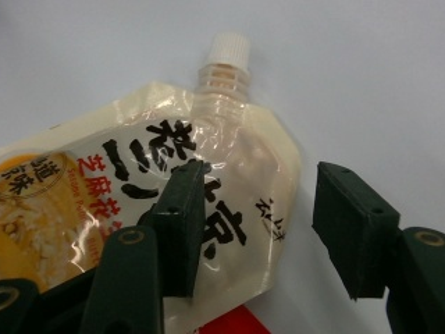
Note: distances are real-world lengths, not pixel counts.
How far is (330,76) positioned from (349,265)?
0.095m

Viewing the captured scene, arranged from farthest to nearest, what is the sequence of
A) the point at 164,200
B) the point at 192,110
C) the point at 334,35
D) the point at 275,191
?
1. the point at 334,35
2. the point at 192,110
3. the point at 275,191
4. the point at 164,200

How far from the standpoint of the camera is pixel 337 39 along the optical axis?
145 millimetres

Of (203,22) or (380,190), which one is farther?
(203,22)

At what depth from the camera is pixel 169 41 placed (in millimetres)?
145

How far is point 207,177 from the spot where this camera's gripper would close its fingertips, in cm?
1.9

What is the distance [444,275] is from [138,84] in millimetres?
128

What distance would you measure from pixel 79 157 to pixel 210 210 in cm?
5.3

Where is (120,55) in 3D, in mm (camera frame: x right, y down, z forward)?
(-47, -52, 142)

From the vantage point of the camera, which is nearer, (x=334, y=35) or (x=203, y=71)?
(x=203, y=71)

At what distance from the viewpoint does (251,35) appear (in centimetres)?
14.6

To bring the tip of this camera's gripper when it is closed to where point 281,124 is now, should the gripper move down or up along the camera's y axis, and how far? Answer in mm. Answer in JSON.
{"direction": "up", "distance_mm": 25}

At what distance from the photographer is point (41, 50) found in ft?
0.468

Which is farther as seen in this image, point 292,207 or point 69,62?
point 69,62

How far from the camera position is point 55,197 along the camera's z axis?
10.3 centimetres

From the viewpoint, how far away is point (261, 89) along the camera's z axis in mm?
136

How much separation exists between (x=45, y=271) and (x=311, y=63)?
13.3 cm

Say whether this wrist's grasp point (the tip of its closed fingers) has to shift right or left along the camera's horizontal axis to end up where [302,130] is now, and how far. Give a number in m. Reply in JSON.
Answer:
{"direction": "right", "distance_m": 0.021}

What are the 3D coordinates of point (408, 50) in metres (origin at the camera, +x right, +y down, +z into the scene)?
(0.091, -0.057, 0.144)

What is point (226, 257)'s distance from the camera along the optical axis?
98 millimetres

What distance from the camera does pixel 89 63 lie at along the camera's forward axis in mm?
141

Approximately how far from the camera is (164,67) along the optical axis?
0.459ft

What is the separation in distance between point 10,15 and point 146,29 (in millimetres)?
66

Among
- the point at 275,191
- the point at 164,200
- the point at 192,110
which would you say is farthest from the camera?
the point at 192,110

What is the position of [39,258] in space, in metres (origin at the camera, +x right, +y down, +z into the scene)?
(-0.054, 0.027, 0.091)

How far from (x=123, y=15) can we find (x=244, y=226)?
0.393 ft

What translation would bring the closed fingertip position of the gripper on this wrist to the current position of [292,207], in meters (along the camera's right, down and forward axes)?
(0.015, 0.010, 0.007)
